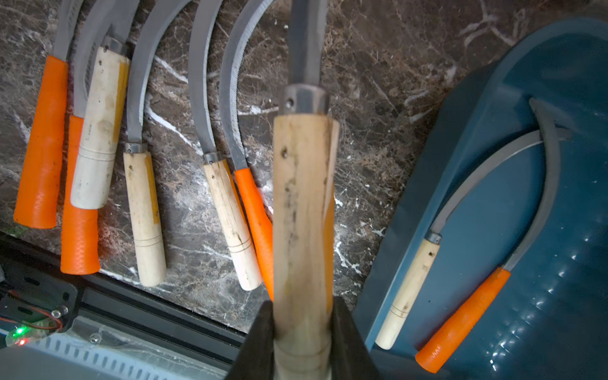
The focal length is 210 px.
Input: Hooking the orange handle seen at <438, 350> and towing it rightward across the picture would take it which way, away from the centre or toward the centre?
(1) toward the centre
(2) away from the centre
Output: 2
Input: Which of the wooden handle seen at <138, 161> or the orange handle seen at <438, 350> could be slid left, as the camera sees it, without getting any closer to the other?
(1) the wooden handle
(2) the orange handle
Output: 1
Input: To slide the orange-handled sickle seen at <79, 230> toward the centre of the photo, which side of it should you push on, left or right?
(1) right
(2) left
Output: 2
Input: In top-left-origin pixel coordinates, would checking whether the y of the orange handle seen at <438, 350> exceeds the y of the orange-handled sickle return true?
(1) no
(2) yes
Output: 2
Input: In standard image coordinates, where y grows downward, which of the orange-handled sickle or the wooden handle seen at <138, 161> has the smaller y value?
(1) the wooden handle
(2) the orange-handled sickle
Output: 1
